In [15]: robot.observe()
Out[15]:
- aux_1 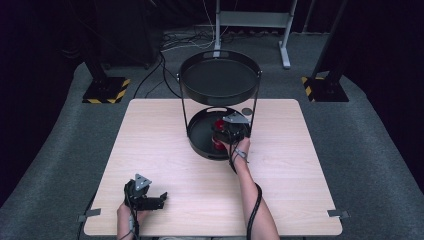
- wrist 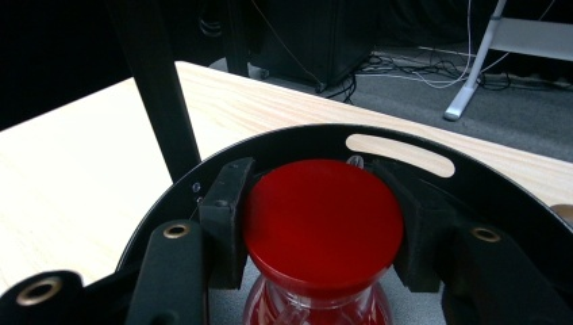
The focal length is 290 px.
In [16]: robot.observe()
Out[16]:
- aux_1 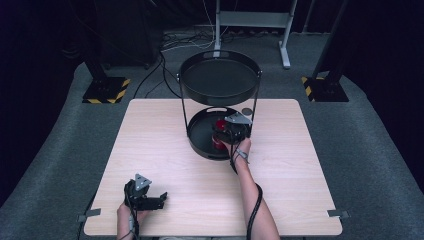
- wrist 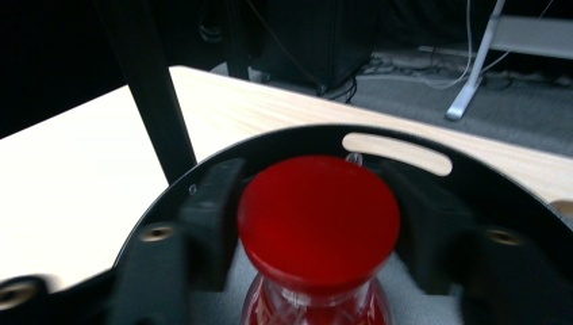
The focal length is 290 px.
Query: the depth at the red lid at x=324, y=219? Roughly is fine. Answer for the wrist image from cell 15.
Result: I'd say 3 inches.
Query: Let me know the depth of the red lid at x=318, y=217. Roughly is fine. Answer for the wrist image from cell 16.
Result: 3 inches.
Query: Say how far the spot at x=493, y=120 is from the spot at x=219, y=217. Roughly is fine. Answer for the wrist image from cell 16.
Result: 68 inches or so.
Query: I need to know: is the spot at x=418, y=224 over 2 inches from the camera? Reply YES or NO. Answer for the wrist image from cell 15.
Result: YES.
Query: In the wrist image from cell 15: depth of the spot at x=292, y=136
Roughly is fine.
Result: It's about 10 inches away.
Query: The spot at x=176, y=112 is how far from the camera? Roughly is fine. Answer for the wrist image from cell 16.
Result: 7 inches.
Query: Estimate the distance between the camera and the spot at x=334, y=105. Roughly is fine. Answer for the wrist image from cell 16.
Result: It's roughly 14 inches from the lens.
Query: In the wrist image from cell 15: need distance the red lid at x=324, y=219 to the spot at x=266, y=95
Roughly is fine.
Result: About 13 inches apart.
